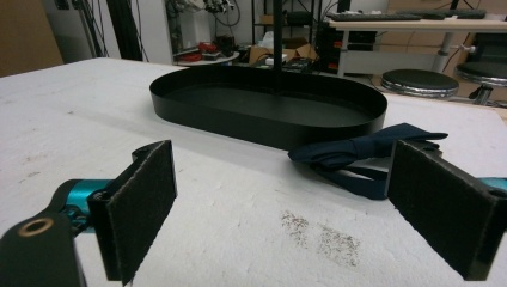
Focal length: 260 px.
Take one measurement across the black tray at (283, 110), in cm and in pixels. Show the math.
Real size ~ 25.0 cm
Edge pixels: (152, 95), (383, 121)
Size in pixels = sqrt((383 - 152)**2 + (121 - 95)**2) = 232 px
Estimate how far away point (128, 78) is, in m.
0.479
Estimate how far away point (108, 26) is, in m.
1.640
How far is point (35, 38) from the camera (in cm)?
152.0
